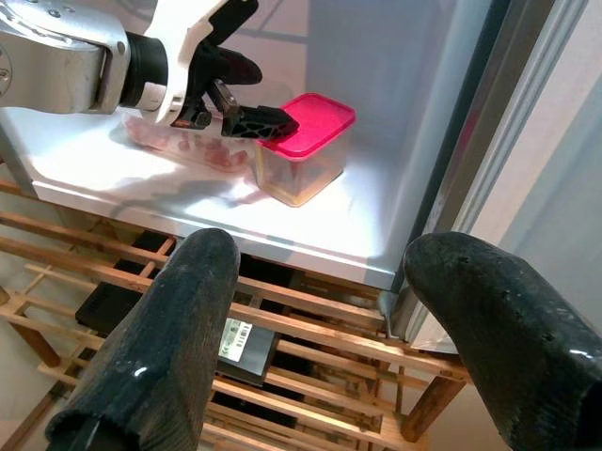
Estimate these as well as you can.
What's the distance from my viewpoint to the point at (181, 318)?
6.2 cm
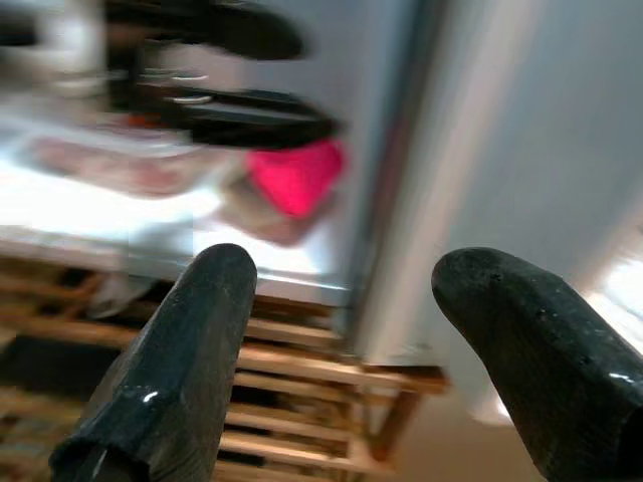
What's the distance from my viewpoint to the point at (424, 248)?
19.5 cm
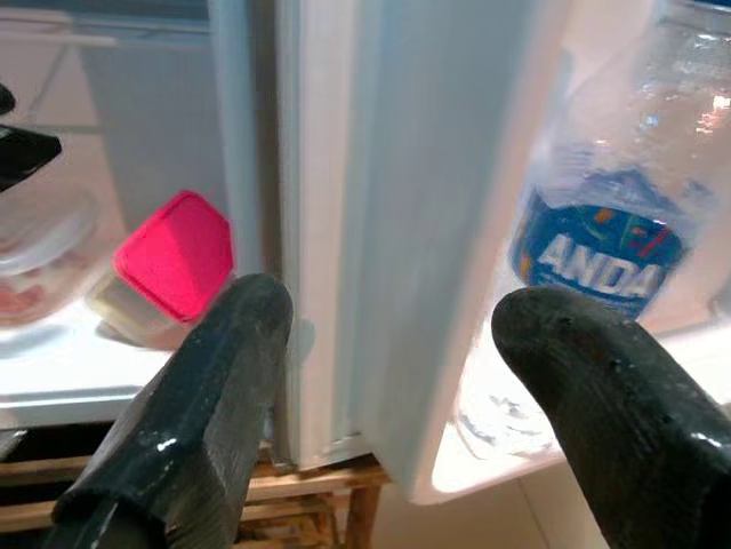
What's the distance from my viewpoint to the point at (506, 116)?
11.7 cm
